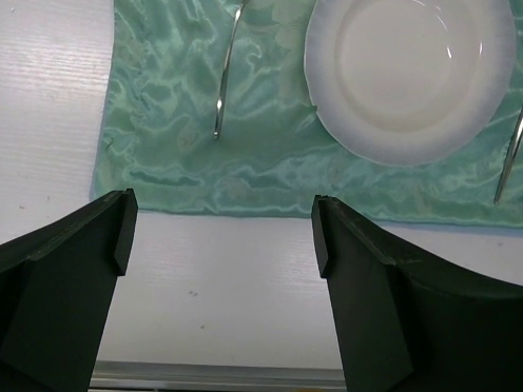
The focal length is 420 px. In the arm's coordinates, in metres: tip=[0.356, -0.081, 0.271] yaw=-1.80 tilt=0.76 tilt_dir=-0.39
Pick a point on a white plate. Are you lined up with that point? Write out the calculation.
White plate: pixel (410, 52)
Going straight down, the gripper lands at: (193, 138)
Offset right in the image ≈ 0.212 m
Offset up in the image ≈ 0.085 m
Image right, in the arm's axes = (cos(yaw), sin(yaw)) = (cos(-1.80), sin(-1.80)) = (-0.227, -0.974)
Image up, in the arm's axes = (-sin(yaw), cos(yaw)) = (0.974, -0.227)
Move = offset right * image right + offset up * image up = 0.212 * (-0.227, -0.974) + 0.085 * (0.974, -0.227) = (0.035, -0.226) m
Target = tip + move = (0.356, -0.081) + (0.035, -0.226) = (0.391, -0.307) m
Distance to move = sqrt(0.035^2 + (-0.226)^2) = 0.229 m
Lined up (within 0.02 m)? 0.229 >= 0.02, so no
